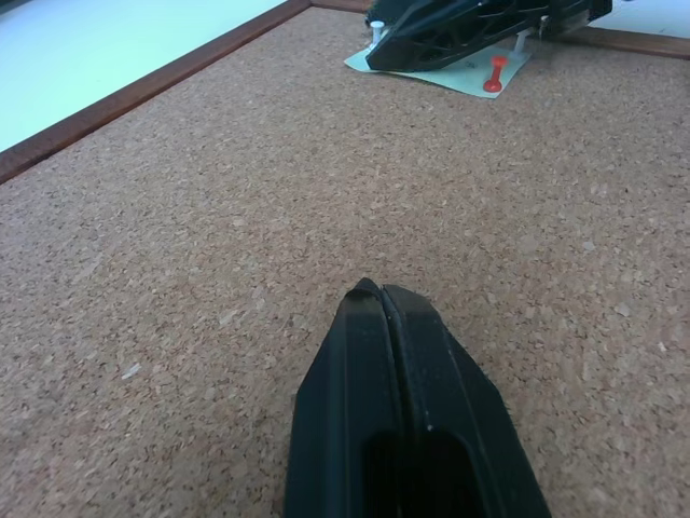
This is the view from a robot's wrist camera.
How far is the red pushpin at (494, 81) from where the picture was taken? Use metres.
0.178 m

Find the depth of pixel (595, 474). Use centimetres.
8.0 cm

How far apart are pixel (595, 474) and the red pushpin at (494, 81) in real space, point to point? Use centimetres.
15.4 cm

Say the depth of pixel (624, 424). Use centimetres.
8.6 cm

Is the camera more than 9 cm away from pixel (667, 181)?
yep

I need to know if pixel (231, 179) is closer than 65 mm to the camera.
nope

